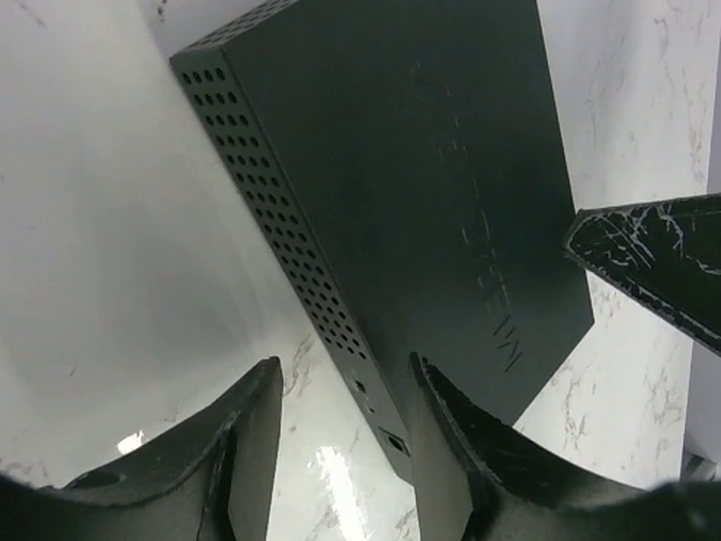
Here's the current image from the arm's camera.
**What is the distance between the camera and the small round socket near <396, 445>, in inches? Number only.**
7.2

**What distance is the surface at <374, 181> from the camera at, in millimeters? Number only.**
138

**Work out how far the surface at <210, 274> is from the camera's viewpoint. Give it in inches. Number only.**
5.6

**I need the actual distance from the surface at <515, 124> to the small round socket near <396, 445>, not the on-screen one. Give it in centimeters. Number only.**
10.6

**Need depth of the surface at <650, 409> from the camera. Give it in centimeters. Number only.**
36.8

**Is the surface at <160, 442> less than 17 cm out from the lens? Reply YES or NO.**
YES.

